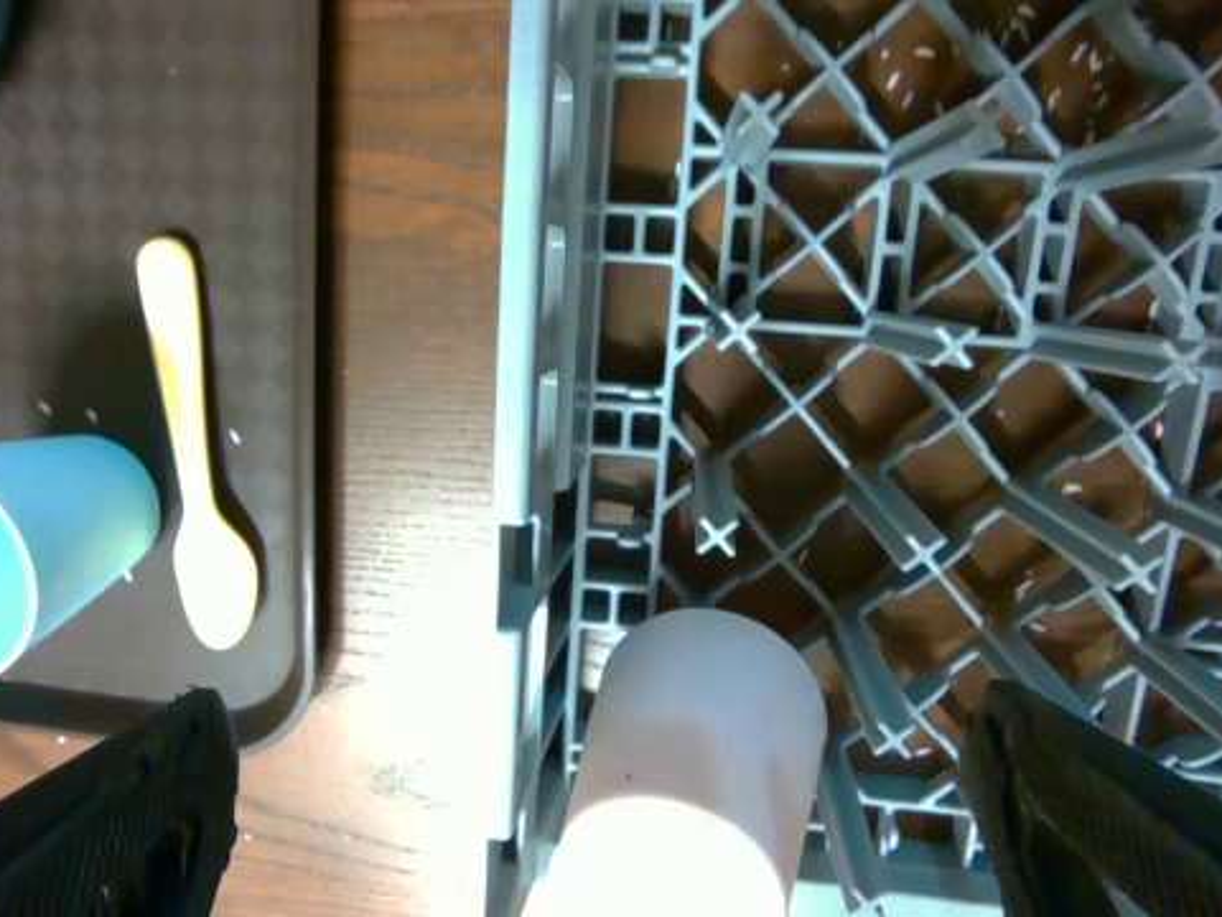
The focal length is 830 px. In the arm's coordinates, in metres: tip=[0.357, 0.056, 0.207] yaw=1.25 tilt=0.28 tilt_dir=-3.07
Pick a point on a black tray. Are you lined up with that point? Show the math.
Black tray: at (138, 131)
Where the gripper would land: (650, 454)
Error right in the image ≈ -0.192 m
Error up in the image ≈ 0.115 m
Image right, in the arm's axes = (cos(yaw), sin(yaw)) = (cos(1.25), sin(1.25)) = (0.315, 0.949)
Image up, in the arm's axes = (-sin(yaw), cos(yaw)) = (-0.949, 0.315)
Move = error right × image right + error up × image up = -0.192 × (0.315, 0.949) + 0.115 × (-0.949, 0.315) = (-0.170, -0.146) m
New position = tip + move = (0.357, 0.056) + (-0.170, -0.146) = (0.187, -0.090) m
Length of the move = √((-0.170)² + (-0.146)²) = 0.224 m
Lined up (within 0.02 m)? 0.224 ≥ 0.02, so no
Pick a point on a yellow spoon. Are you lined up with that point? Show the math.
Yellow spoon: at (217, 569)
Where the gripper would land: (650, 454)
Error right in the image ≈ -0.171 m
Error up in the image ≈ -0.053 m
Image right, in the arm's axes = (cos(yaw), sin(yaw)) = (cos(1.25), sin(1.25)) = (0.315, 0.949)
Image up, in the arm's axes = (-sin(yaw), cos(yaw)) = (-0.949, 0.315)
Move = error right × image right + error up × image up = -0.171 × (0.315, 0.949) + (-0.053) × (-0.949, 0.315) = (-0.004, -0.179) m
New position = tip + move = (0.357, 0.056) + (-0.004, -0.179) = (0.353, -0.123) m
Length of the move = √((-0.004)² + (-0.179)²) = 0.179 m
Lined up (within 0.02 m)? 0.179 ≥ 0.02, so no
